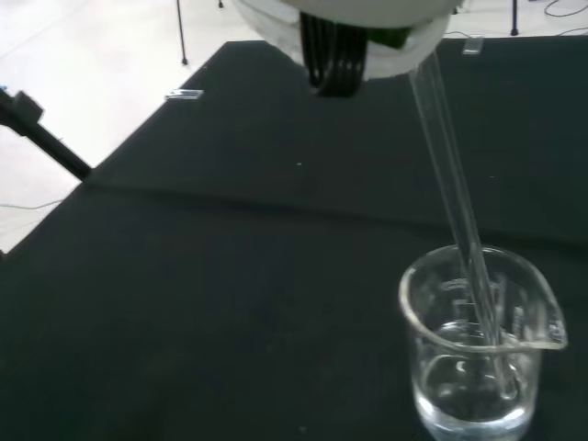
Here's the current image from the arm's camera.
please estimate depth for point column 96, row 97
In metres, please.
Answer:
2.533
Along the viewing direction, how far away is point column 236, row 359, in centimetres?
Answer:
38.6
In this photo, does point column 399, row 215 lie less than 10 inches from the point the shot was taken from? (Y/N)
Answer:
N
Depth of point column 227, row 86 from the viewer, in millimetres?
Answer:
704
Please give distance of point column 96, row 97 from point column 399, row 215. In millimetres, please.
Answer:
2354
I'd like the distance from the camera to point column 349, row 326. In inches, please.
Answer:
15.4
